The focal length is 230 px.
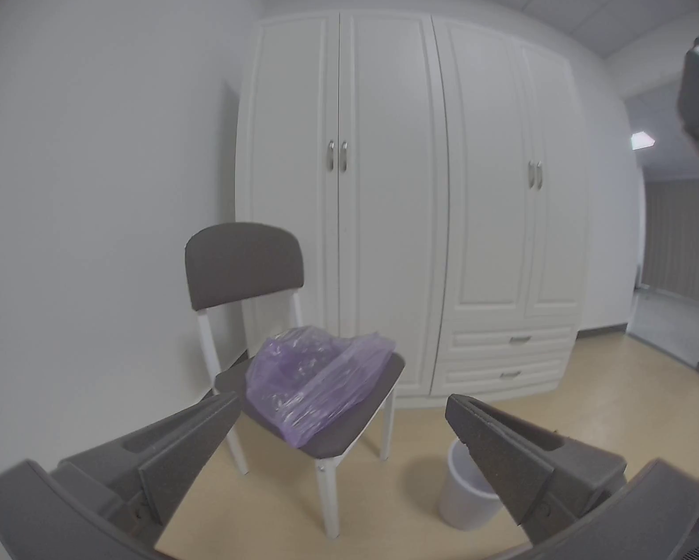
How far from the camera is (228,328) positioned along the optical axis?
40.53 inches

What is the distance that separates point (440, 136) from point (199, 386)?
1390 mm

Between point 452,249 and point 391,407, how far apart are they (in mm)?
582

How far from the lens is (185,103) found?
637 mm

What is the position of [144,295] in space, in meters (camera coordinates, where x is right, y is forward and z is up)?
(-0.650, 0.571, -0.044)

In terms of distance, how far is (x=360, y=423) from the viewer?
0.37 metres

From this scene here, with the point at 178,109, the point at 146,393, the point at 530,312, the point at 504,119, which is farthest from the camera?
the point at 530,312

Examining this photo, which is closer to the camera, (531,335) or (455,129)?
(455,129)

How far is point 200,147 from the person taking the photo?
2.590 feet

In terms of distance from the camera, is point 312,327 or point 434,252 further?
point 434,252

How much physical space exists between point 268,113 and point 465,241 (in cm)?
88.5

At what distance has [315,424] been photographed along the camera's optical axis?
0.33 metres

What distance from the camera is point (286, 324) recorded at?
34.56 inches

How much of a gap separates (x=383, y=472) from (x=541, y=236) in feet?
3.57

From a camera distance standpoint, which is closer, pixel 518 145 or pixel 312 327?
pixel 312 327

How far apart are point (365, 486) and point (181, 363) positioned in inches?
31.58

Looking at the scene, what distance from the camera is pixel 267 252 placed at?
0.64m

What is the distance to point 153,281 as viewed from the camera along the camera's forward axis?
0.61 meters

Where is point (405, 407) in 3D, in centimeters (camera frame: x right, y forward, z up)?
(25.9, 95.4, -58.5)

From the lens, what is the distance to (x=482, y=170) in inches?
29.32

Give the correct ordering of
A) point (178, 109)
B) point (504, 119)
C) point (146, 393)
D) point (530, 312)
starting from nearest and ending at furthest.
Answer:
point (146, 393) → point (178, 109) → point (504, 119) → point (530, 312)

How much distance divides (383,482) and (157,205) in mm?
1194

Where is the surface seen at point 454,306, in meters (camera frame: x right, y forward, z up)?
(0.410, 0.846, -0.100)
